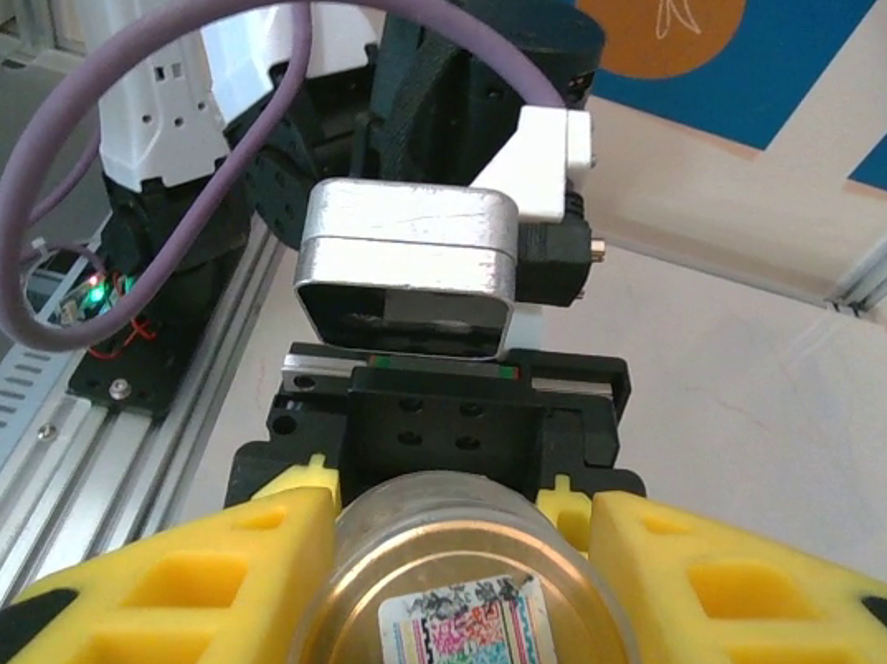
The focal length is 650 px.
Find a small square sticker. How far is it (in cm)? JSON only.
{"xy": [463, 626], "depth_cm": 7.2}
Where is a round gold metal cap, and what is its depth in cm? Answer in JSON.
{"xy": [468, 588], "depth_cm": 7.3}
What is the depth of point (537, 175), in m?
0.138
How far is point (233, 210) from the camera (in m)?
0.424
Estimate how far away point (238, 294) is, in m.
0.546
